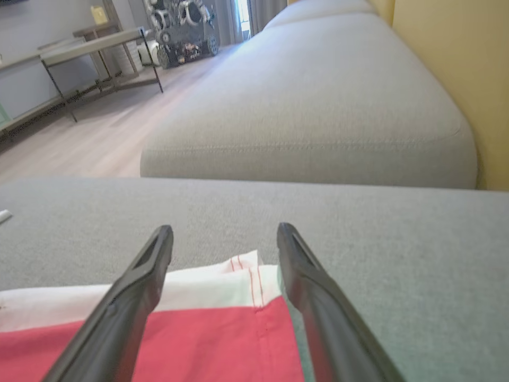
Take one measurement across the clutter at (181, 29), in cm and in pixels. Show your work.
Physical span ≈ 67.0 cm
Edges: (155, 35), (213, 22)
Span in pixels = √((213 - 155)² + (35 - 22)²) = 59 px
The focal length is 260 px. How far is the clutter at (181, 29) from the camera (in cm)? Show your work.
Depth = focal length · physical span / span in pixels = 260 · 67.0 / 59 = 295.3 cm
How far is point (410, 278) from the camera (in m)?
0.148
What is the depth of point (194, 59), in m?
2.933
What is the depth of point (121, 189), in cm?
31.9
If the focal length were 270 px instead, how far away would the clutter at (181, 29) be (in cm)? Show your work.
Depth = focal length · physical span / span in pixels = 270 · 67.0 / 59 = 306.6 cm
